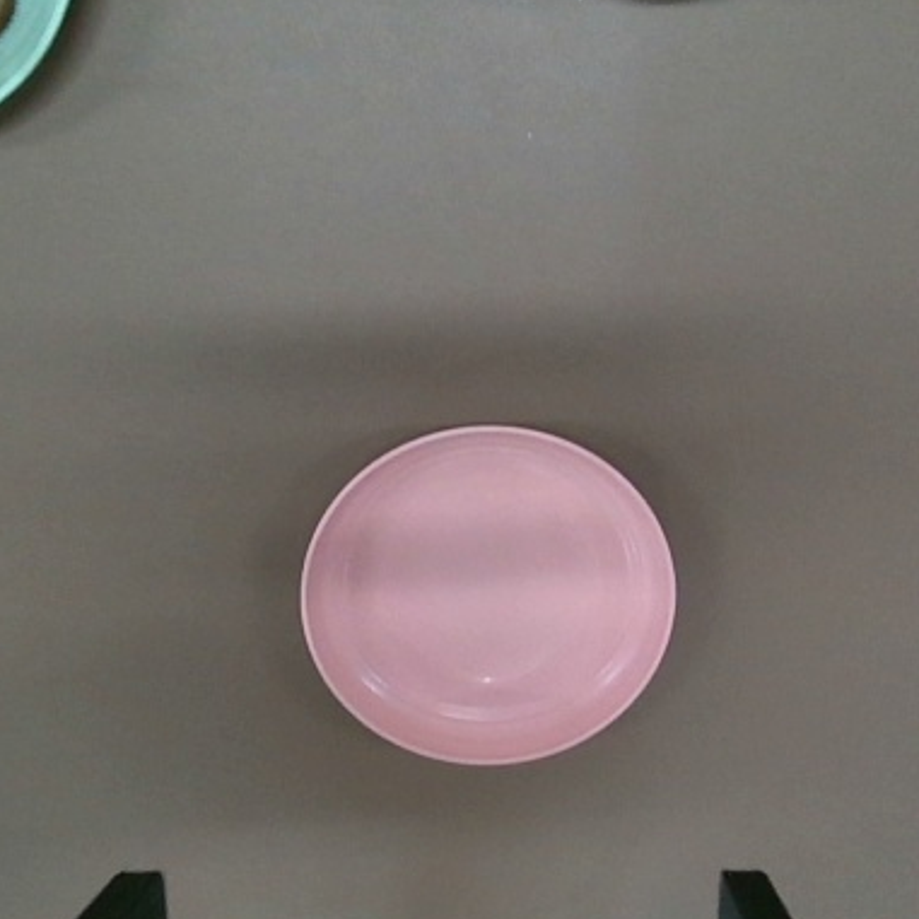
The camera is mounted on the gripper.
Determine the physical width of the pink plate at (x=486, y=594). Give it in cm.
That'd be about 19.8 cm.
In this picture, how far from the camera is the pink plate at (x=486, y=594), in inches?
About 20.4 in from the camera.
